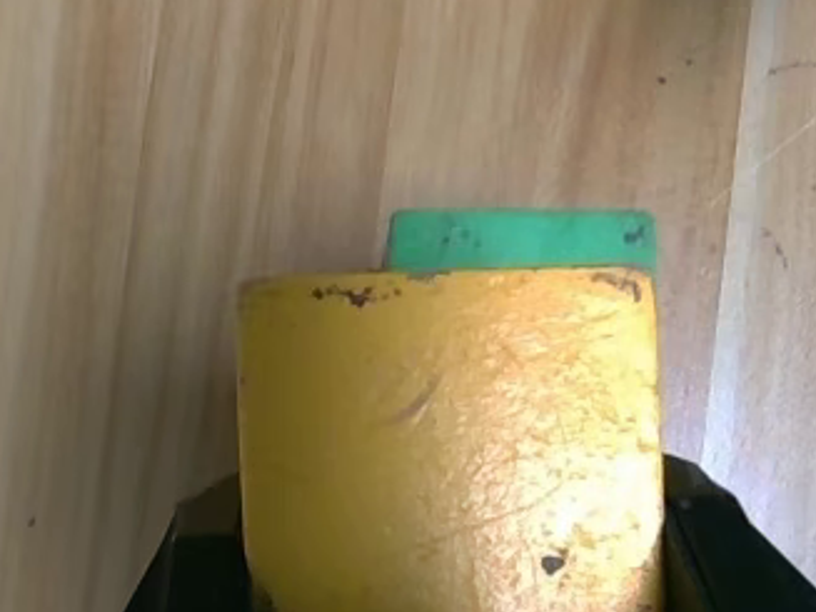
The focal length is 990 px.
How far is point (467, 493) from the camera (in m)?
0.10
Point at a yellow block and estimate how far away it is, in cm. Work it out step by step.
Pixel: (455, 453)
Edges: (244, 476), (660, 463)
Apparent size = √((660 - 244)² + (476 - 463)²) = 416 px
Actual size ≈ 4.2 cm
Distance = focal length · actual size / apparent size = 990 · 4.2 / 416 = 10.0 cm
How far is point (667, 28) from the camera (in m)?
0.23
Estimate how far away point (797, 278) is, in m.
0.23
